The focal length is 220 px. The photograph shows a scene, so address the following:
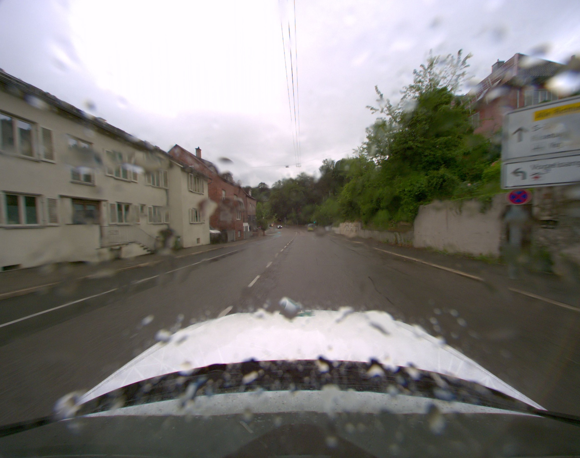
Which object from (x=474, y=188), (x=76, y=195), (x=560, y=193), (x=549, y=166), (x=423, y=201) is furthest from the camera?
(x=423, y=201)

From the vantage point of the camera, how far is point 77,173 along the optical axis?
10.3 metres

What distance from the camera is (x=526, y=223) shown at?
722 cm

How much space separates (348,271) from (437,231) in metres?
7.27

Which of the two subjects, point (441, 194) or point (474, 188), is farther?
point (441, 194)

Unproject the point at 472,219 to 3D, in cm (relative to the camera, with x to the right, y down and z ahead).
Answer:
(765, -36, 928)

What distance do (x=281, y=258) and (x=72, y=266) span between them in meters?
8.45

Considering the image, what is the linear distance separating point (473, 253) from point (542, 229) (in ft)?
9.39

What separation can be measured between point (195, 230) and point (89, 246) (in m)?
9.46

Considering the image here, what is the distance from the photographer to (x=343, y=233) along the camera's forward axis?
39.5 meters

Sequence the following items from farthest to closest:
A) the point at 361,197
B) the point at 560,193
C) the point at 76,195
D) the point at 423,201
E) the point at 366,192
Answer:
the point at 361,197 > the point at 366,192 > the point at 423,201 > the point at 76,195 > the point at 560,193

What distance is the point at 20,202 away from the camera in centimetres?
821

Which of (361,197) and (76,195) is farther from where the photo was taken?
(361,197)

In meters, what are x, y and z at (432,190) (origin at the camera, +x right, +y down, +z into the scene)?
(7.59, -2.02, 11.88)

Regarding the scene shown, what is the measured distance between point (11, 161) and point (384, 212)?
22.8 meters

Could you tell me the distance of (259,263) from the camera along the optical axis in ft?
30.9

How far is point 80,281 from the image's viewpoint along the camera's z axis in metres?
6.59

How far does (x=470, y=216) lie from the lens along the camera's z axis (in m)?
9.43

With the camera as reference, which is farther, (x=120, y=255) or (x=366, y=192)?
(x=366, y=192)

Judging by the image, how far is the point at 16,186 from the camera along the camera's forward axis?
8028 millimetres

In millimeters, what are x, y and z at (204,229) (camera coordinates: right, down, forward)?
(-8561, 149, 20843)

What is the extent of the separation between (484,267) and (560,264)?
167 cm

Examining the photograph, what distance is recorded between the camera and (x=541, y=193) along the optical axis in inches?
260
